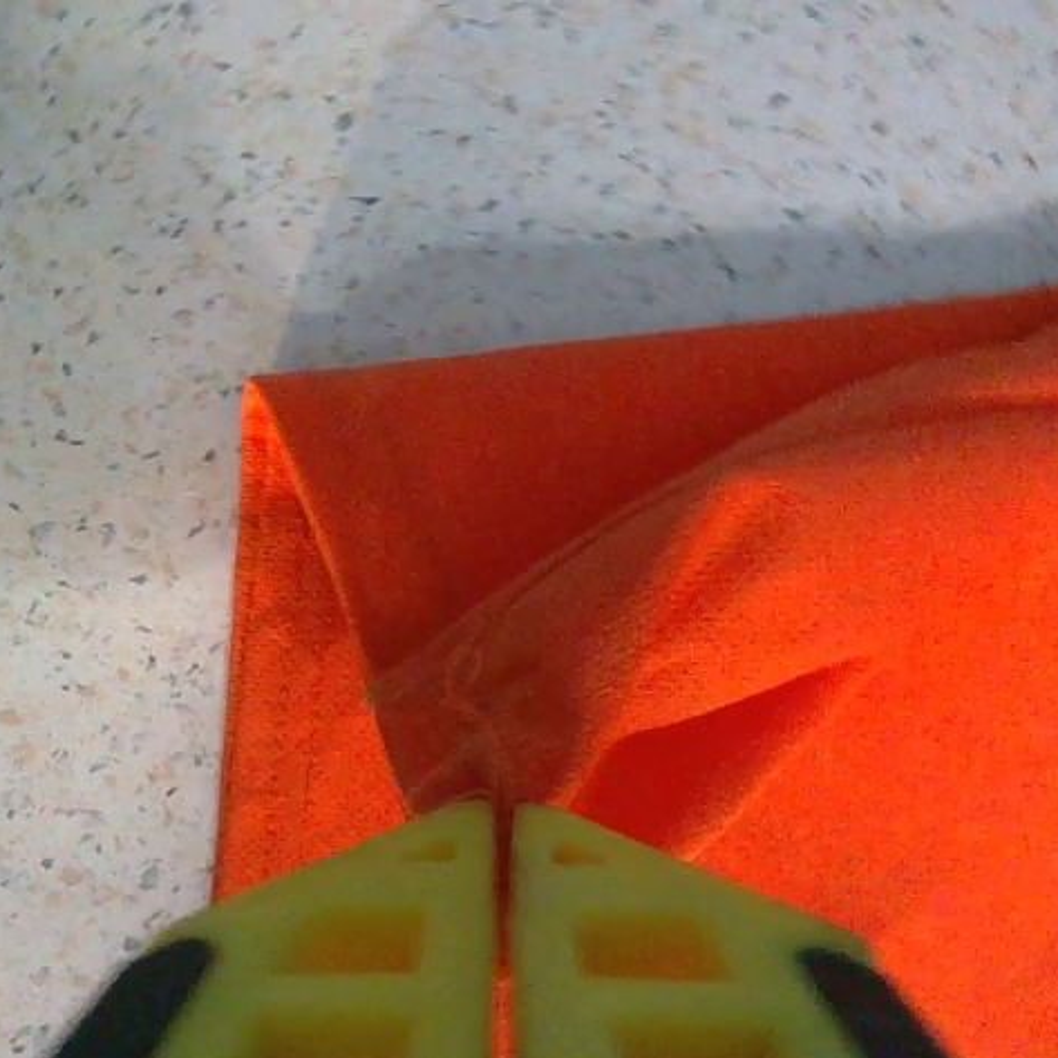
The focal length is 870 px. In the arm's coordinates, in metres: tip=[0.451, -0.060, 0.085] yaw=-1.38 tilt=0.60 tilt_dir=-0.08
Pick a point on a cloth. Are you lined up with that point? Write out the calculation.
Cloth: at (828, 602)
Where the gripper would land if lowered straight down: (435, 756)
Gap right in the image ~ 0.068 m
Gap up in the image ~ 0.029 m
Image right, in the arm's axes = (cos(yaw), sin(yaw)) = (cos(-1.38), sin(-1.38)) = (0.190, -0.982)
Image up, in the arm's axes = (-sin(yaw), cos(yaw)) = (0.982, 0.190)
Move = gap right * image right + gap up * image up = 0.068 * (0.190, -0.982) + 0.029 * (0.982, 0.190) = (0.041, -0.061) m
Goal = tip + move = (0.451, -0.060) + (0.041, -0.061) = (0.492, -0.121) m
Length of the move = sqrt(0.041**2 + (-0.061)**2) = 0.073 m
Lined up (within 0.02 m)? 0.073 >= 0.02, so no
